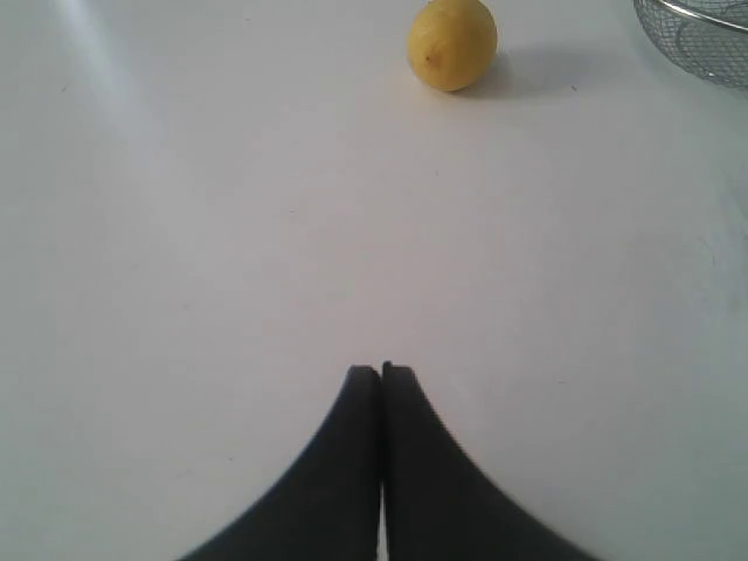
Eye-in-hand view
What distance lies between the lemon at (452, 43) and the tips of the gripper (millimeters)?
283 millimeters
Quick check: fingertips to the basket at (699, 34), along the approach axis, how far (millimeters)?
275 millimeters
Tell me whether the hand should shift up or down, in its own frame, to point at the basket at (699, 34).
up
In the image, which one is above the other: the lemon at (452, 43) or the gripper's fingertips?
the lemon at (452, 43)
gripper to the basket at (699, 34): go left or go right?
right
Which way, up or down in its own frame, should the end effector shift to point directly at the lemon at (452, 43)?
up
